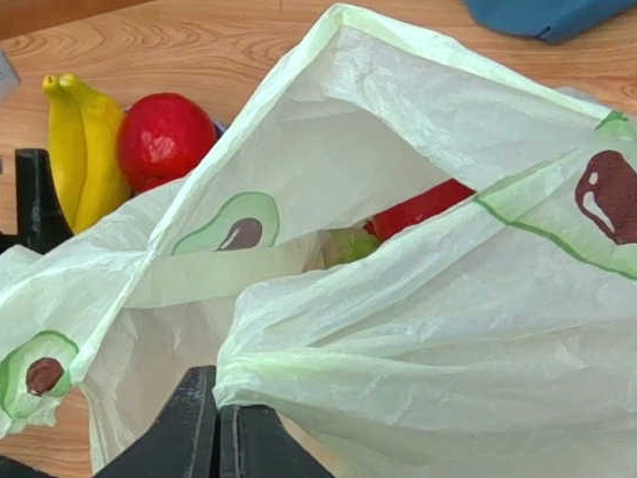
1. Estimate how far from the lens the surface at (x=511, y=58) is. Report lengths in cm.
55.4 cm
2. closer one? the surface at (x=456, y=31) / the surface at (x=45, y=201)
the surface at (x=45, y=201)
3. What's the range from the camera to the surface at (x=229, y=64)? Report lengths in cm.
62.9 cm
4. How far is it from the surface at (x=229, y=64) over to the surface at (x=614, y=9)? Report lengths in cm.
28.3 cm
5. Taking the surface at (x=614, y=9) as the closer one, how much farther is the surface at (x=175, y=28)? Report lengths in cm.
14.0 cm
